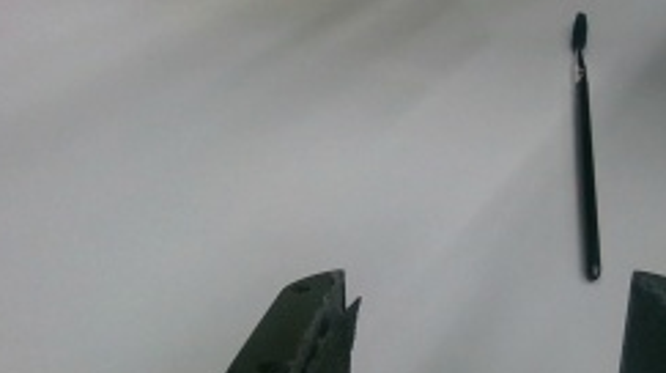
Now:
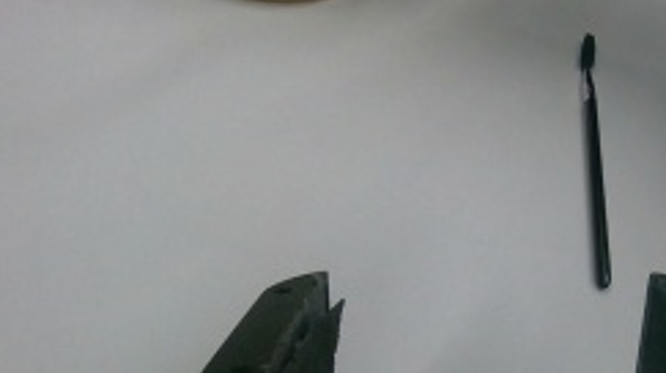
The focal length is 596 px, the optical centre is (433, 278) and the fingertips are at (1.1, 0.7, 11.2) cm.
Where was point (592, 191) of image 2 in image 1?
[583, 181]
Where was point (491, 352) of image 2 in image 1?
[478, 349]
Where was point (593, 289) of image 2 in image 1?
[582, 281]
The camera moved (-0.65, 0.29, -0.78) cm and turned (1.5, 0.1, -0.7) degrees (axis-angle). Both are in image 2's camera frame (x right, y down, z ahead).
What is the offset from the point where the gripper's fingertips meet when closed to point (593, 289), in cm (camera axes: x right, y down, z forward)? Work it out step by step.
Same point in image 1: (582, 281)
Lens distortion: small
Without the rotation = (582, 281) rotated by (-1.5, -0.1, 0.7) degrees = (581, 298)
Disparity in x = 581 − 593 = -12 px
Pixels from centre = 581 − 433 = 148 px
Depth = (focal length × move right − pixels from centre × move ahead) / disparity = (596 × (-0.65) − 148 × (-0.78)) / (-12) = (-387.4 − (-115.44)) / (-12) = -271.96 / (-12) = 22.7 cm
Right of the camera = (x − centre x) × depth / focal length = (593 − 433) × 22.7 / 596 = 6.1 cm
Down from the camera = (y − centre y) × depth / focal length = (289 − 278) × 22.7 / 596 = 0.4 cm
Offset = (right, down, depth) − fingertips = (6.1, 0.4, 22.7) − (1.1, 0.7, 11.2) = (5.0, -0.3, 11.5) cm
Is that point where the fingertips would close? no
